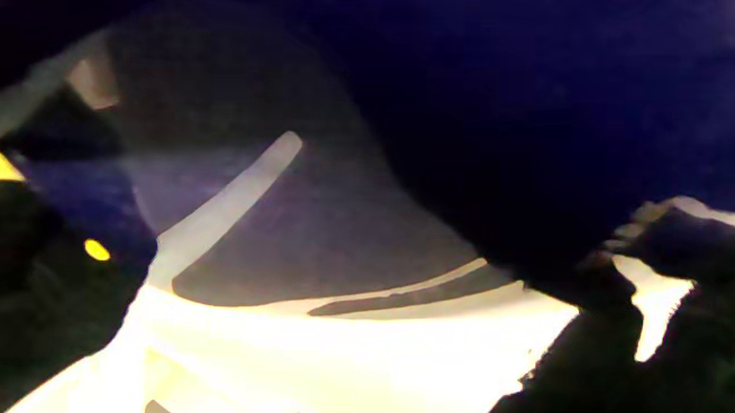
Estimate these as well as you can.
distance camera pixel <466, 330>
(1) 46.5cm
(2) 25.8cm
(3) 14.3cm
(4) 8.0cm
2
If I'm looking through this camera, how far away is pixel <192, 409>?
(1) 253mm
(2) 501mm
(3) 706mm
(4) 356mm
3
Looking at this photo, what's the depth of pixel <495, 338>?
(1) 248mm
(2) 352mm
1
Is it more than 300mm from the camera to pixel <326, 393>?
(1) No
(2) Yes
2
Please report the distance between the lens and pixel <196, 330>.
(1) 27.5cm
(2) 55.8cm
2
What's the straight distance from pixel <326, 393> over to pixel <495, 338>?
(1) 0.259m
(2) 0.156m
1
